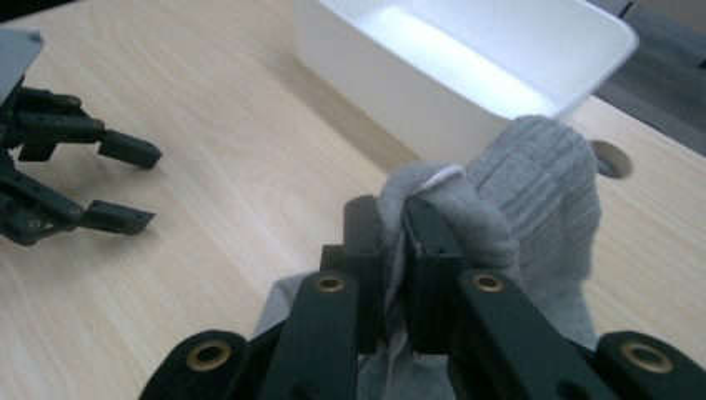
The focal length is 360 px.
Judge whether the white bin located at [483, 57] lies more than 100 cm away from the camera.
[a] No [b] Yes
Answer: a
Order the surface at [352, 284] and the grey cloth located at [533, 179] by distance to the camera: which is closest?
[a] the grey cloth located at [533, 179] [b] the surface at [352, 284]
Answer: b
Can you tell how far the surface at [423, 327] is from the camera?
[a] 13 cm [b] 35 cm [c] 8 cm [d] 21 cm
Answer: c
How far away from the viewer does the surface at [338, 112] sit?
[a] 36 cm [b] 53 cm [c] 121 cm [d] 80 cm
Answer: a
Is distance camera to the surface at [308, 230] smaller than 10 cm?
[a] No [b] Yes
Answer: a
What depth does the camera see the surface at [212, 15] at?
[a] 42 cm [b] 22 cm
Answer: a
